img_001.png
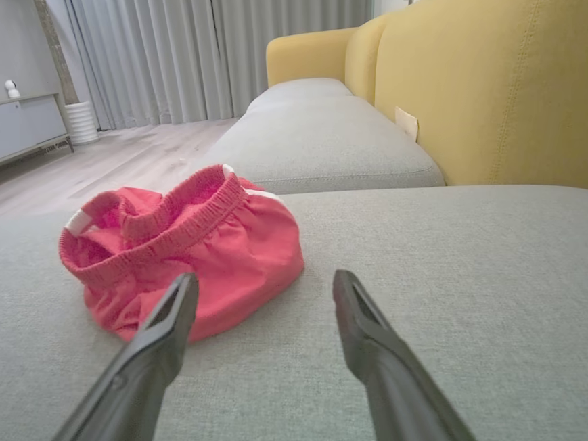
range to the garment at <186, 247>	8.7 in
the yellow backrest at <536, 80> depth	20.9 in
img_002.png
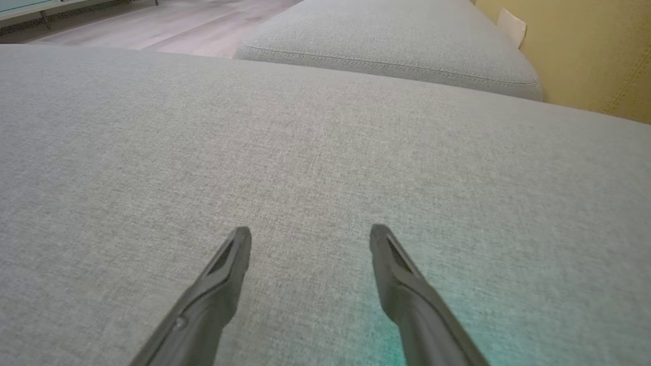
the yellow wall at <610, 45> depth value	16.6 in
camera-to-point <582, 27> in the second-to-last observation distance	19.5 in
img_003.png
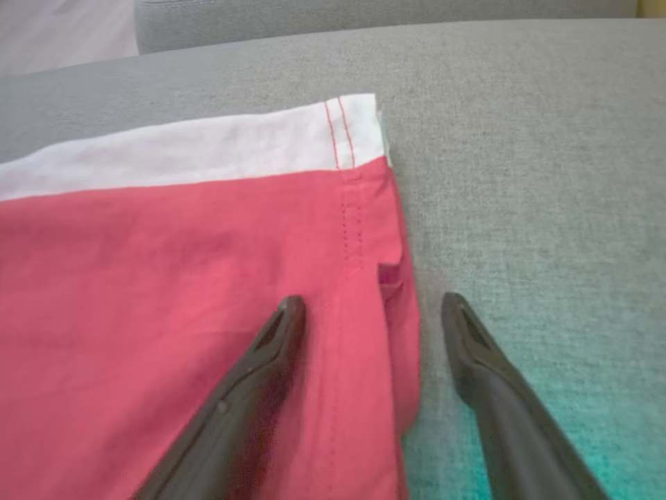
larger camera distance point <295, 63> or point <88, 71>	Point <88, 71>
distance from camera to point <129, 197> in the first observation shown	10.5 in
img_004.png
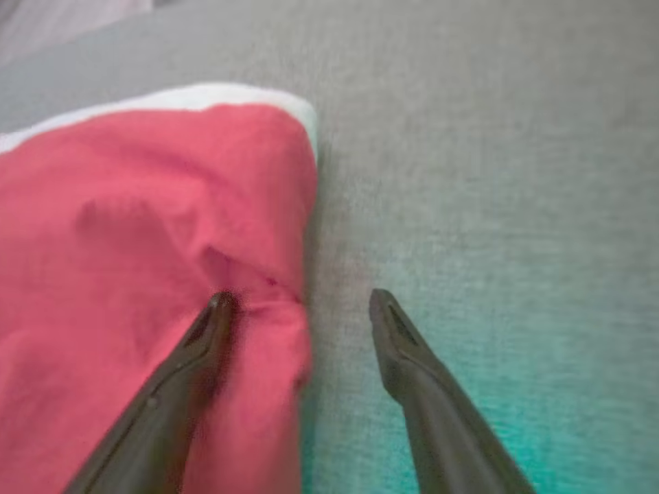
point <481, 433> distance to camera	2.4 in
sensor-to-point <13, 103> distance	9.5 in
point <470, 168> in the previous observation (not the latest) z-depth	5.4 in
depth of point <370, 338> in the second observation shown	3.7 in
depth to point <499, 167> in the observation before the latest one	5.3 in
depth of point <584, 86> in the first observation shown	20.5 in
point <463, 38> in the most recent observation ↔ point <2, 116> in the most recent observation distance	12.5 in
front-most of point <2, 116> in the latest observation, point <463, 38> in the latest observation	Point <463, 38> in the latest observation
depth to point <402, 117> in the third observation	6.3 in
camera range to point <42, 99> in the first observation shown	99.6 in
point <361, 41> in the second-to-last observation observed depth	7.9 in
